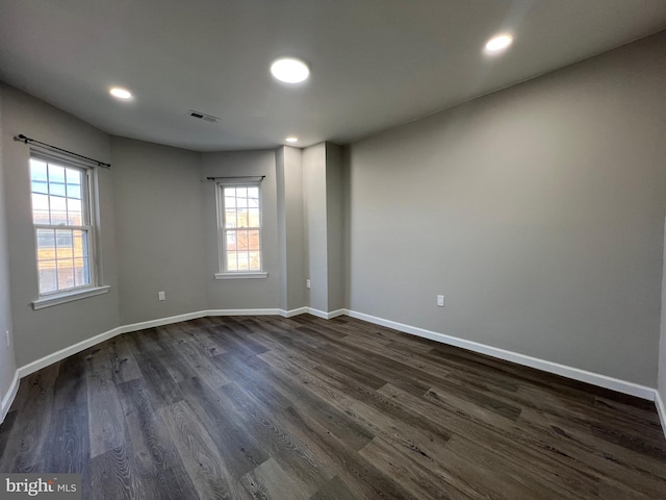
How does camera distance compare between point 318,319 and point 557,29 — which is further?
point 318,319

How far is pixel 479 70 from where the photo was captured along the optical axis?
2.15 metres

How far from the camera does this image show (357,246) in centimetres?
388

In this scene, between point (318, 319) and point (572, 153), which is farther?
point (318, 319)

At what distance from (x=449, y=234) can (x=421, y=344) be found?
4.12ft

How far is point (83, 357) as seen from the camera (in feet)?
9.14

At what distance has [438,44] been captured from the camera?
183cm

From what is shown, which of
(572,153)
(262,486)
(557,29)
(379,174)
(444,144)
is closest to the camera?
(262,486)

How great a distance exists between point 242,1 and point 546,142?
2491 mm

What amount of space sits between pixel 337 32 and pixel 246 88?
3.26 ft

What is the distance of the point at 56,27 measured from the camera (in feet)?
5.32

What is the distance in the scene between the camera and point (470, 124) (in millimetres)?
2697

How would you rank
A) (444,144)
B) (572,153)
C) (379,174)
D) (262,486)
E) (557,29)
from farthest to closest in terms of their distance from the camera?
(379,174), (444,144), (572,153), (557,29), (262,486)

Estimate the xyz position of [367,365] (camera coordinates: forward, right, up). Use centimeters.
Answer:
(256, 33, -110)

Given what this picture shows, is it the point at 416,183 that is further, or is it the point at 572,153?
the point at 416,183

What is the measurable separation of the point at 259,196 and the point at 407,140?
2.31m

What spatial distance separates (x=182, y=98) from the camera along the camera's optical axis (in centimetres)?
246

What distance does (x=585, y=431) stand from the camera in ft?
5.44

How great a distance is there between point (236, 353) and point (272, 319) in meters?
1.14

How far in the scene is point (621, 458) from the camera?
1.46 meters

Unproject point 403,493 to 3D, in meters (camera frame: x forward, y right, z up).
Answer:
(1.29, 0.34, -1.17)

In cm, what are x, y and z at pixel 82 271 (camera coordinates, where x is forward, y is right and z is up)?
(312, -292, -25)

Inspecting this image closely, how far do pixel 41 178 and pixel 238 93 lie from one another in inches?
86.3
